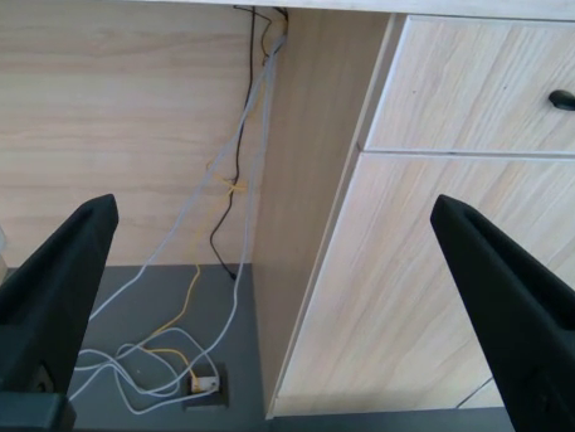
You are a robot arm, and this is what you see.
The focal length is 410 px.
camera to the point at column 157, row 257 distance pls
122.2cm.

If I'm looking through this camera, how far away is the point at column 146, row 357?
105.9cm.

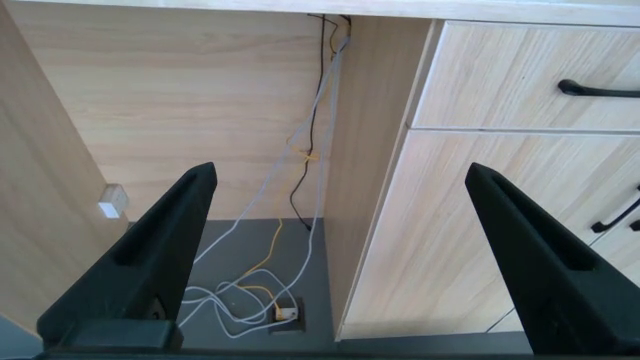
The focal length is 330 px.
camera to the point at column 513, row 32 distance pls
32.1cm.

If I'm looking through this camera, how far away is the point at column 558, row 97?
38.0cm.

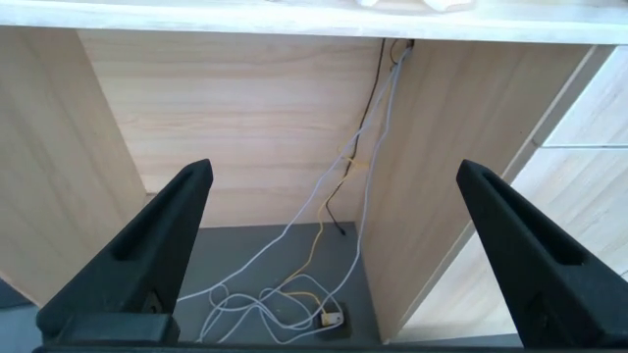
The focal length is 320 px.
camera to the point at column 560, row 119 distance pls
38.2cm.

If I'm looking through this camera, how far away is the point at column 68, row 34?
69.0cm.

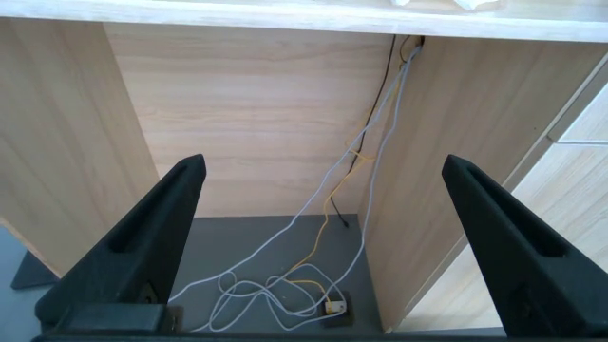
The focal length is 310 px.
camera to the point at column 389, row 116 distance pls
94.1cm.

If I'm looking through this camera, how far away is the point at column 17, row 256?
106.2cm.

